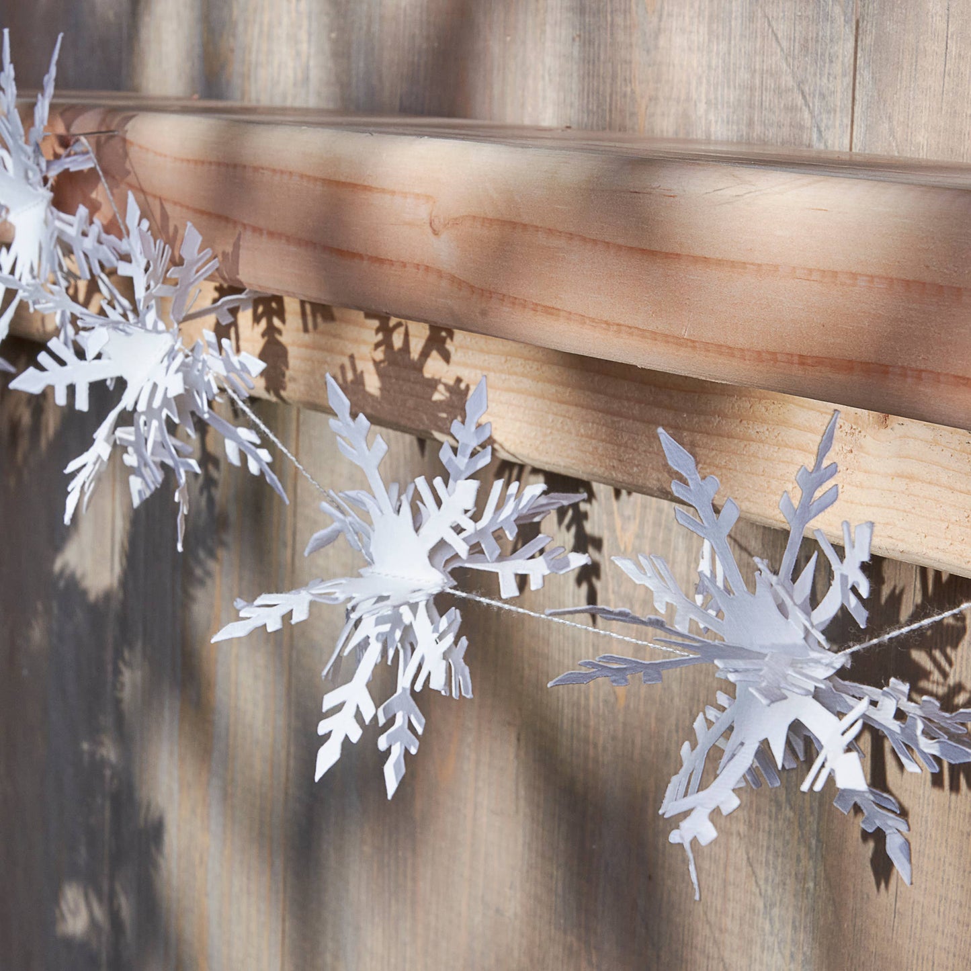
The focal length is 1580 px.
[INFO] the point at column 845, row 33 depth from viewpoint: 33.8 cm
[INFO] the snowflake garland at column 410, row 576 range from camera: 32.9 cm
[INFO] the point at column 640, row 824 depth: 37.7 cm
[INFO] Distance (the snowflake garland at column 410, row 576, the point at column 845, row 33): 14.8 cm
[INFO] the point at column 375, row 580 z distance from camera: 33.1 cm
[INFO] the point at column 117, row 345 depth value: 37.4 cm
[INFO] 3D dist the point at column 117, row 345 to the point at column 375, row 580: 9.4 cm
